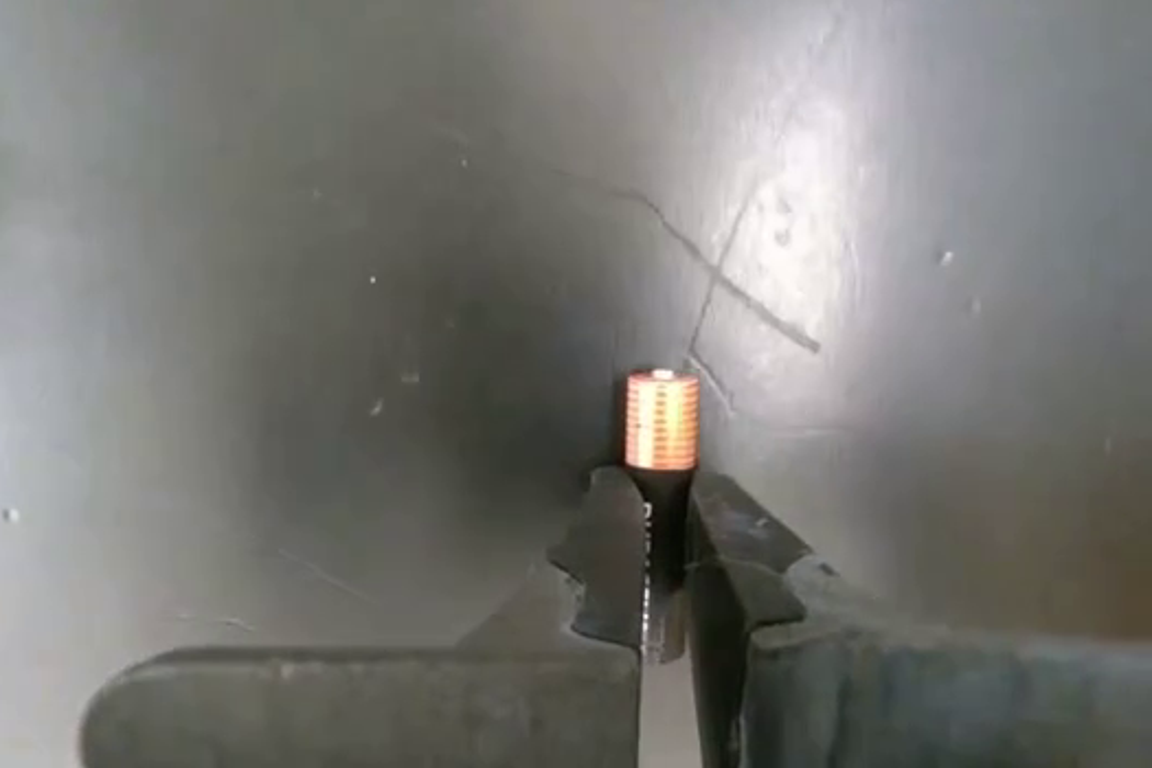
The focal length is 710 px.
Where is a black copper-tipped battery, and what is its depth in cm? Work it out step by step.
Position in the image: (663, 391)
Endpoints: (662, 369), (662, 661)
Apparent span = 661 - 369 = 292 px
Actual span: about 3.8 cm
Depth = focal length * actual span / apparent span = 710 * 3.8 / 292 = 9.2 cm
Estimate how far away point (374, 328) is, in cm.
9.9
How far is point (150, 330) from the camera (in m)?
0.098
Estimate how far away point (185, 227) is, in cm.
9.6
